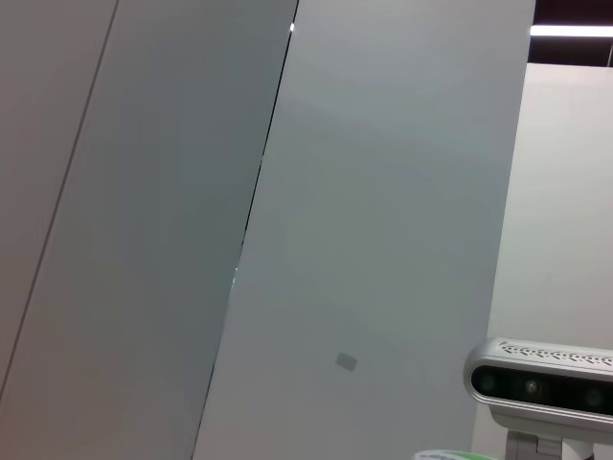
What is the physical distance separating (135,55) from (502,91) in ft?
1.943

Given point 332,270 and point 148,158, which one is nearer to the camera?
point 148,158

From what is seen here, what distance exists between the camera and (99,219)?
603mm

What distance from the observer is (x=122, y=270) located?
2.139 feet

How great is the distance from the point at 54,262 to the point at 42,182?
3.01 inches

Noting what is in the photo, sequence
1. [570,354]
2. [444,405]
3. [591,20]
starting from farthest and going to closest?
[591,20], [444,405], [570,354]

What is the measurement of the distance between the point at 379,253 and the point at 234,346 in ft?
0.885

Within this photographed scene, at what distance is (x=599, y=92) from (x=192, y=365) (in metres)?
2.583

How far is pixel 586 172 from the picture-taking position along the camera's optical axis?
248.6 cm

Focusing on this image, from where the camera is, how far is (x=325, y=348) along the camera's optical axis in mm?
893

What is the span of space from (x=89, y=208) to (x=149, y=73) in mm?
172

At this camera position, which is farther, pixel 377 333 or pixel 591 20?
pixel 591 20

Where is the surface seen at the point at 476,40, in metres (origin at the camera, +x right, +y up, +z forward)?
(0.289, 0.315, 0.966)

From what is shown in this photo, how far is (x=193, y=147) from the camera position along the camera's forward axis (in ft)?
2.489

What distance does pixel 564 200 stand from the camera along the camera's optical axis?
248.1 cm

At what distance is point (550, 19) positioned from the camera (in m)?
4.470

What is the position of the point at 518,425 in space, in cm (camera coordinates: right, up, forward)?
(10.1, -8.9, 27.4)

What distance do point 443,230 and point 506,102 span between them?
0.764 ft

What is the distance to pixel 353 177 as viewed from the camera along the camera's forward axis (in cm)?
94.3

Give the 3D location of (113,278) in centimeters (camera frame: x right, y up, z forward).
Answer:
(-20.3, -5.0, 63.9)

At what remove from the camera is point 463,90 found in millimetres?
951

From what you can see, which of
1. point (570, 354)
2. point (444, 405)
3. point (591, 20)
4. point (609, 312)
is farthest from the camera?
point (591, 20)

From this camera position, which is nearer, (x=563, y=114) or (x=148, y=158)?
(x=148, y=158)
